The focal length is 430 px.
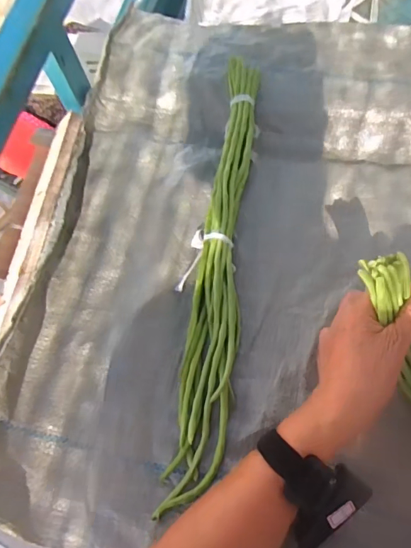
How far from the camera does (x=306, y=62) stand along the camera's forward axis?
0.563 metres

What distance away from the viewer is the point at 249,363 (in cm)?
42.3

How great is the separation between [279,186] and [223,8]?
22.65 inches

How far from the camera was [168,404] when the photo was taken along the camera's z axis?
1.355ft

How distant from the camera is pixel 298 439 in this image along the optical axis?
0.303 m

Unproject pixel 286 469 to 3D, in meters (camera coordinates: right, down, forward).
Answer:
(0.059, 0.143, 0.297)

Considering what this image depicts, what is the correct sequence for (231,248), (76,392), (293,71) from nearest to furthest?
(76,392) < (231,248) < (293,71)

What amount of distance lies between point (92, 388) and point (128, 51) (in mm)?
456

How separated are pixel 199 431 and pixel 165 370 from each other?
2.78 inches

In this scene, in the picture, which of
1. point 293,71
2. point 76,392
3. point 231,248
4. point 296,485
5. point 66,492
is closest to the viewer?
point 296,485

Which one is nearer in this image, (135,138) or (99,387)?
(99,387)

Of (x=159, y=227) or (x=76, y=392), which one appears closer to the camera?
(x=76, y=392)

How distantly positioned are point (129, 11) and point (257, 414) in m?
0.581

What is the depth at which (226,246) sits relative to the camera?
1.527ft

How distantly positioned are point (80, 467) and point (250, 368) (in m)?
0.183

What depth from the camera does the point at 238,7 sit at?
90.6cm

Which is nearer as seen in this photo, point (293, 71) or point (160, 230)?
point (160, 230)

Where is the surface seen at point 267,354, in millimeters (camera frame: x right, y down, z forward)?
(63, 82, 425)

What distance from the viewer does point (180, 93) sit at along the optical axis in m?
0.584

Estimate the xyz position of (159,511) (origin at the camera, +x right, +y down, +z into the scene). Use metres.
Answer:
(-0.040, 0.206, 0.357)

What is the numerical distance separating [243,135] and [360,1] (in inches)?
30.52

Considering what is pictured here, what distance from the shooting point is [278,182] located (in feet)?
1.716

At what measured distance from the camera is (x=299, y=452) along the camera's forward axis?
298mm
